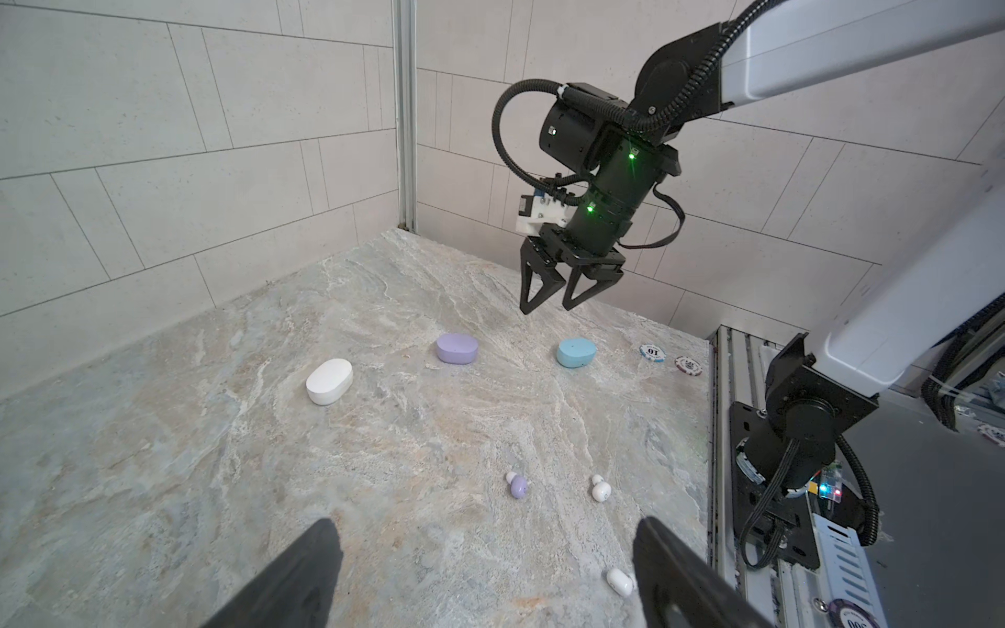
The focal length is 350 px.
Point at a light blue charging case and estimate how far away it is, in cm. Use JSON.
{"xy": [577, 351], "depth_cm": 51.8}
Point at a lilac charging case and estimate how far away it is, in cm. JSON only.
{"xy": [455, 345], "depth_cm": 49.9}
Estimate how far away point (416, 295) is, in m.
0.628
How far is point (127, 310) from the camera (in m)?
0.478
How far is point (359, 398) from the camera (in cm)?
43.8
